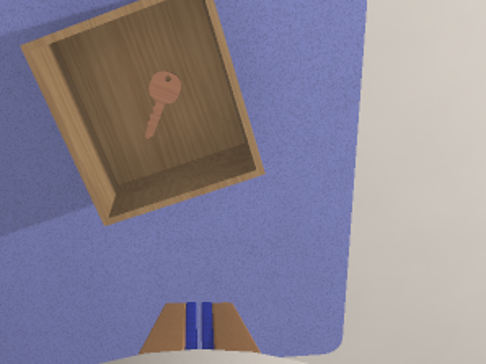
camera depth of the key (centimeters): 34
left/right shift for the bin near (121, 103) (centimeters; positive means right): -5
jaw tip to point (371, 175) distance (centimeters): 30
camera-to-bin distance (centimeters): 34
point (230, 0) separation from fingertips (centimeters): 26
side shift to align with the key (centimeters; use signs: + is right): -2
